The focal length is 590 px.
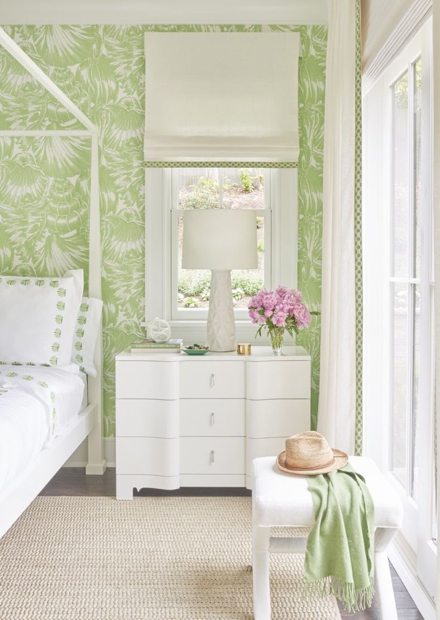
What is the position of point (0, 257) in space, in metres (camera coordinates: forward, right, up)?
(3.53, -1.31, 0.31)

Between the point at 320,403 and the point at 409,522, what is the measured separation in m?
0.72

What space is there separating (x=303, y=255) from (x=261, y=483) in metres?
1.86

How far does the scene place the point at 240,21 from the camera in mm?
3430

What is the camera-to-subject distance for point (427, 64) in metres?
2.20

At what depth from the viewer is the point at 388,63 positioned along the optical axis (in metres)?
2.43

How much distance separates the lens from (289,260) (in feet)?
11.5

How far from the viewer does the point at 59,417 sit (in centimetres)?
271

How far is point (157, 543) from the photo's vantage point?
8.32 ft

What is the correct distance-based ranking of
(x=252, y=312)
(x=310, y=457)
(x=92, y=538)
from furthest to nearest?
(x=252, y=312)
(x=92, y=538)
(x=310, y=457)

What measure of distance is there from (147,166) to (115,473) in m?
1.77

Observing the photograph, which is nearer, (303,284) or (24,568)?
(24,568)

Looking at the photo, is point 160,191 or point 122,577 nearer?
point 122,577

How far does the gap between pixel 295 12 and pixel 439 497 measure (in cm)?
292

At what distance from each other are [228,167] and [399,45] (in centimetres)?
135

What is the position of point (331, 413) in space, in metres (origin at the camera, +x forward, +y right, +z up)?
(2.71, 0.51, -0.48)

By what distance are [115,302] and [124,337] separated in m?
0.22

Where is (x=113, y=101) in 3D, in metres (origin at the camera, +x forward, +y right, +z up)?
(3.49, -0.63, 1.23)

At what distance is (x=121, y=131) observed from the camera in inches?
138

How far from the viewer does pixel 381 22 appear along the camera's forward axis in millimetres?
2297

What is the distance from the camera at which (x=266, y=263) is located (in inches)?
140

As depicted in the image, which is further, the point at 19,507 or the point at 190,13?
the point at 190,13

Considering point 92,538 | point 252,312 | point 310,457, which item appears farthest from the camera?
point 252,312
